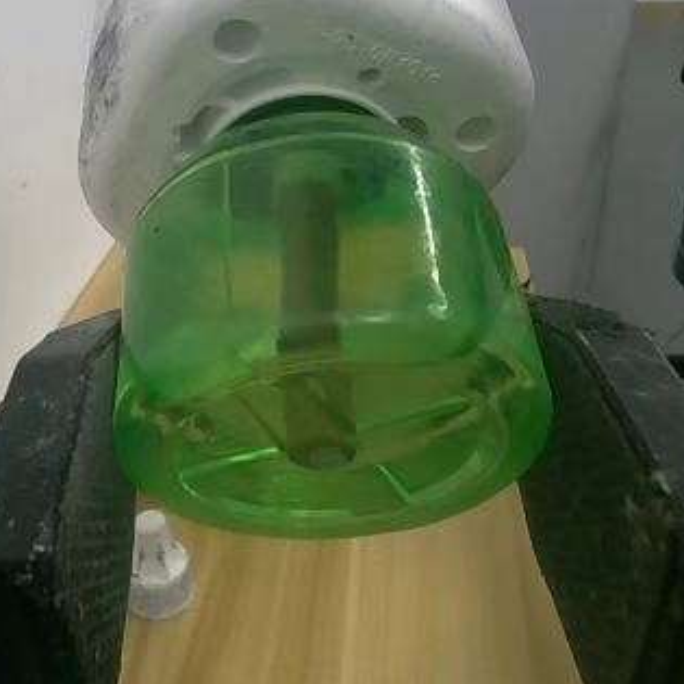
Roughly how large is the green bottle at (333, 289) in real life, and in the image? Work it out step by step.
Physical span ≈ 4.6 cm
Endpoints: (333, 111), (333, 535)
Span in the image = 535 - 111 = 424 px
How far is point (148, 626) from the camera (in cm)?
33.5
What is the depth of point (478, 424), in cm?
8.2
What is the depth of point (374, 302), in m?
0.075
